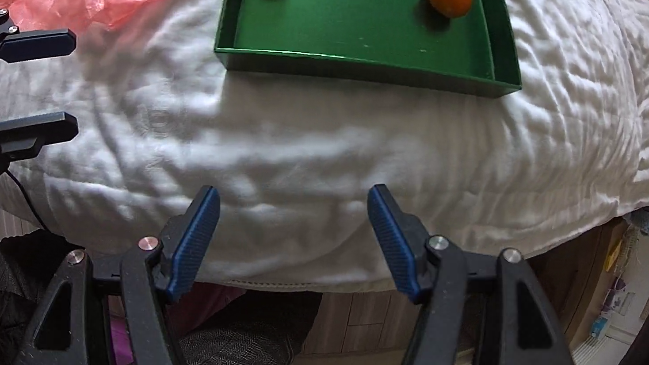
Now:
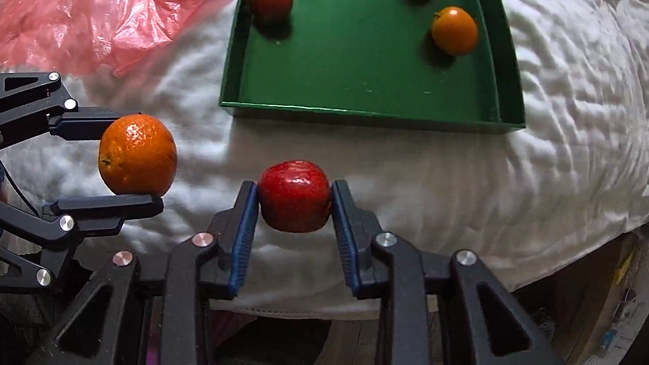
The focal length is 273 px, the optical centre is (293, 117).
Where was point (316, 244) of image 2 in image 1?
[312, 202]
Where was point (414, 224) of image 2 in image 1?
[413, 184]
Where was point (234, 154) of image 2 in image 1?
[227, 106]
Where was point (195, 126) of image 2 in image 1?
[187, 78]
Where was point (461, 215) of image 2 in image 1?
[459, 176]
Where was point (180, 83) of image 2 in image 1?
[173, 36]
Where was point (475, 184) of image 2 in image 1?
[473, 144]
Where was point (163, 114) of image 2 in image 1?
[154, 67]
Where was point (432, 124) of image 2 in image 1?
[430, 77]
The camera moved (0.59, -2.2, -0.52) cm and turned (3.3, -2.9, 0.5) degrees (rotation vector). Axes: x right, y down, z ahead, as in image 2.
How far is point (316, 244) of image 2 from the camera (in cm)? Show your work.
Same point in image 1: (312, 202)
Lens distortion: too large to triangulate
Depth ~ 17.4 cm
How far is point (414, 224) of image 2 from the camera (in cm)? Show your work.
Same point in image 1: (413, 184)
Lens distortion: too large to triangulate
Depth ~ 17.0 cm
